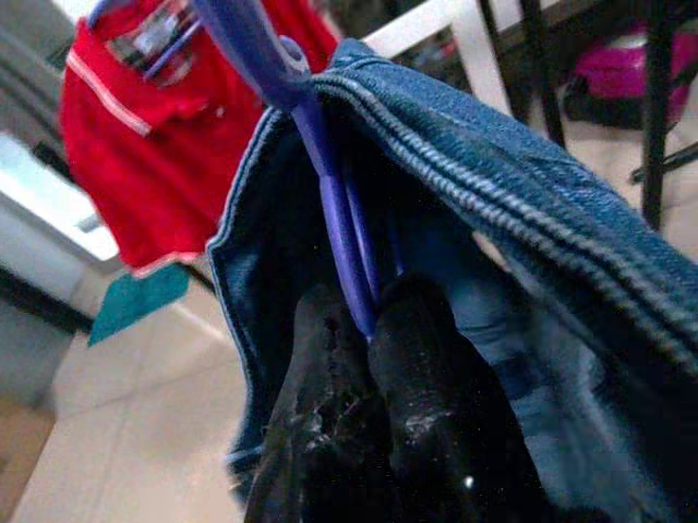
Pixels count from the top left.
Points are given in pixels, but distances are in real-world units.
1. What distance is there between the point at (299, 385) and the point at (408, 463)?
~0.019 m
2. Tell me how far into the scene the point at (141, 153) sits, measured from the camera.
~0.524 m
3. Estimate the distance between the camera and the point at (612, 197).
~0.077 m
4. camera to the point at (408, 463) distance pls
~0.055 m
